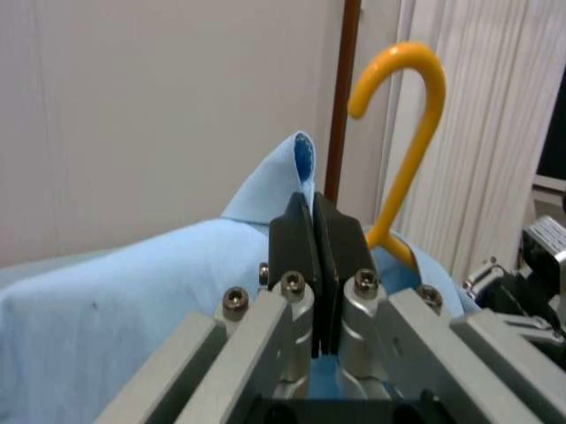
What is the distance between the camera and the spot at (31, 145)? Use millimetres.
It's roughly 545 millimetres from the lens.

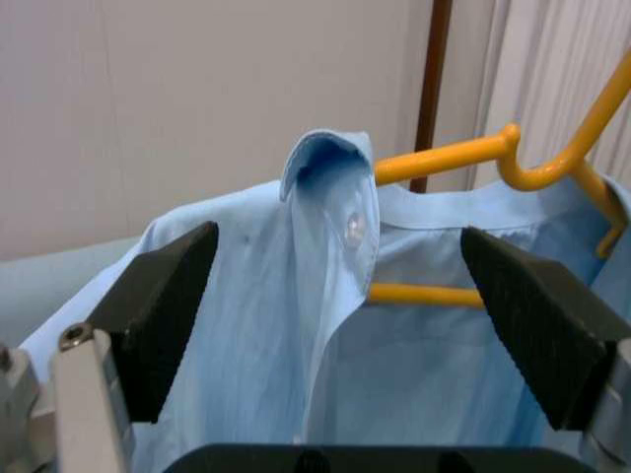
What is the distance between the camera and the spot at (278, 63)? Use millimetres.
It's roughly 688 millimetres from the lens.

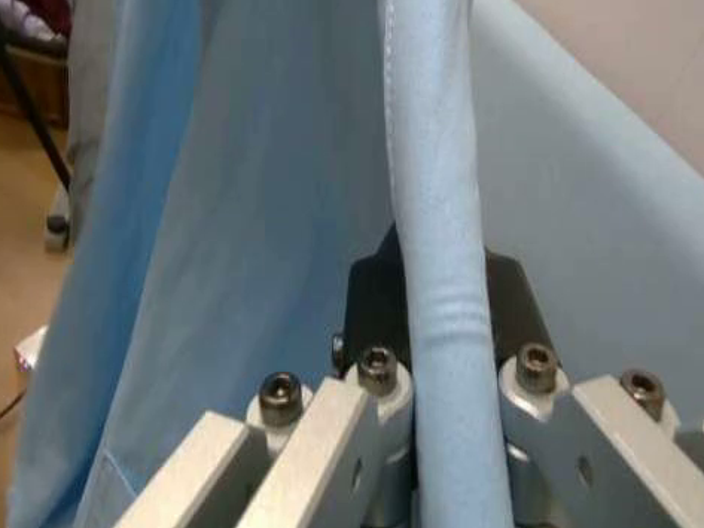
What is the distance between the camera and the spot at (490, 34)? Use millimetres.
It's roughly 809 millimetres from the lens.

